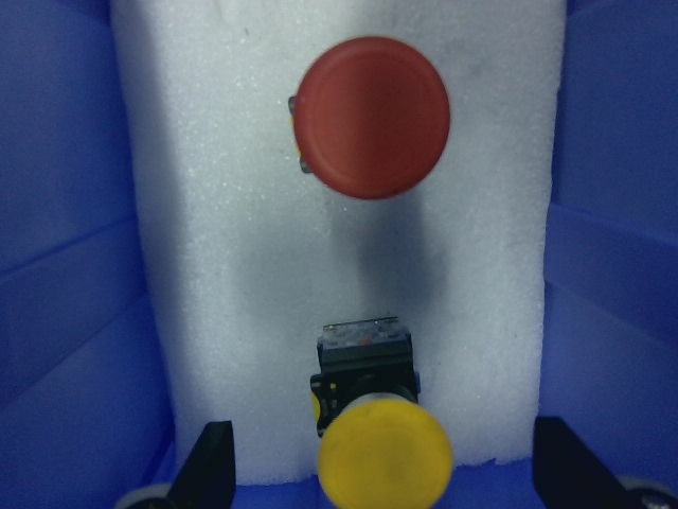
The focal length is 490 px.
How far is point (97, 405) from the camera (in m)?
0.163
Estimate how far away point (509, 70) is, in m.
0.189
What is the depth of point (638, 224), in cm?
15.5
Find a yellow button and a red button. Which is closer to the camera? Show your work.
Yellow button: pixel (386, 456), depth ≈ 13.7 cm
Red button: pixel (370, 117), depth ≈ 11.5 cm
Depths: 11.5 < 13.7
Closer to the camera: red button
